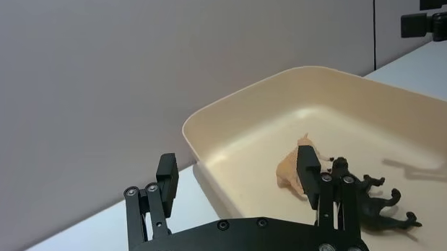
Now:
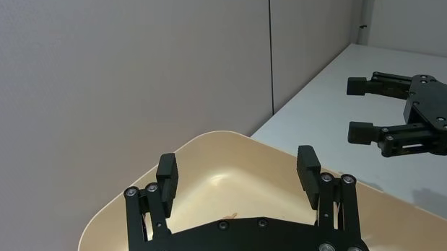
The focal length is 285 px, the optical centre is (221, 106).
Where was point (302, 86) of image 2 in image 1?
[417, 48]
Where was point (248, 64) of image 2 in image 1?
[342, 10]
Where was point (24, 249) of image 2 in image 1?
[148, 120]
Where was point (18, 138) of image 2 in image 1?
[149, 33]
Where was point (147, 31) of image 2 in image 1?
out of view
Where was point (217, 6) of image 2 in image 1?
out of view
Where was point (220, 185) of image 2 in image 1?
[305, 118]
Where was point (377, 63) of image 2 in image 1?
out of view
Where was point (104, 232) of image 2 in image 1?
[201, 125]
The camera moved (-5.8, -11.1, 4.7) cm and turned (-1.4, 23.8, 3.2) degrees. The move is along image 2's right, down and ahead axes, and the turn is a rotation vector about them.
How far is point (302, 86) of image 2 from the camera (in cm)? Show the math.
In image 1: (417, 48)
Lens distortion: small
Without the rotation = (417, 48) rotated by (1.4, -23.8, -3.2) degrees = (273, 44)
Disparity in y = 44 − 86 = -42 px
Pixels from centre = 44 − 106 = -62 px
Depth = (focal length × move down − pixels from centre × move ahead) ÷ disparity = (285 × (-11.1) − (-62) × 4.7) ÷ (-42) = (-3163.5 − (-291.4)) ÷ (-42) = -2872.1 ÷ (-42) = 68.4 cm
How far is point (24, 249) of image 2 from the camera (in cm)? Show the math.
In image 1: (148, 120)
Lens distortion: small
Without the rotation = (148, 120) rotated by (1.4, -23.8, -3.2) degrees = (-2, 124)
Disparity in y = 124 − 249 = -125 px
Pixels from centre = 124 − 106 = 18 px
Depth = (focal length × move down − pixels from centre × move ahead) ÷ disparity = (285 × (-11.1) − 18 × 4.7) ÷ (-125) = (-3163.5 − 84.6) ÷ (-125) = -3248.1 ÷ (-125) = 26.0 cm
